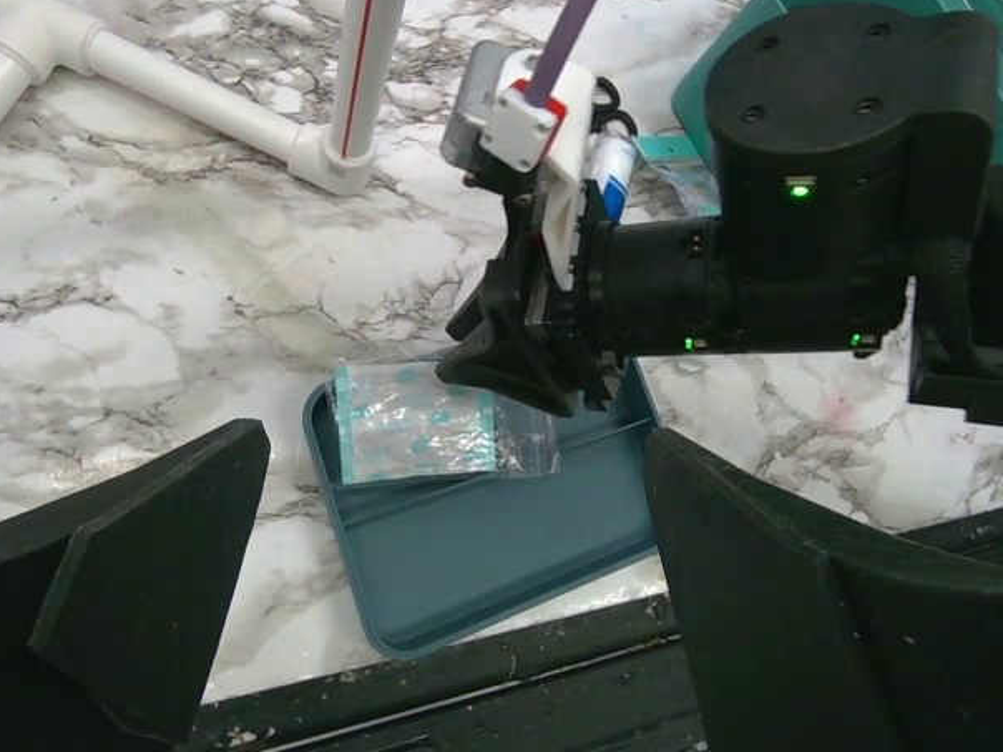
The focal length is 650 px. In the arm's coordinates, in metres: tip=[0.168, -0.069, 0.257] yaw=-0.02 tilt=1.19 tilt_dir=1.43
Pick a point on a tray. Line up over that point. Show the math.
Tray: pixel (447, 556)
Spot straight below the gripper: (342, 515)
Offset right in the picture: about 0.063 m
Offset up in the picture: about -0.023 m
Picture right, in the arm's axes = (cos(yaw), sin(yaw)) = (cos(-0.02), sin(-0.02)) = (1.000, -0.020)
Picture up, in the arm's axes = (-sin(yaw), cos(yaw)) = (0.020, 1.000)
Move = offset right * picture right + offset up * picture up = 0.063 * (1.000, -0.020) + (-0.023) * (0.020, 1.000) = (0.063, -0.024) m
New position = tip + move = (0.168, -0.069) + (0.063, -0.024) = (0.231, -0.093) m
Distance to move = sqrt(0.063^2 + (-0.024)^2) = 0.067 m
Lined up before moving (within 0.02 m)? 0.067 >= 0.02, so no
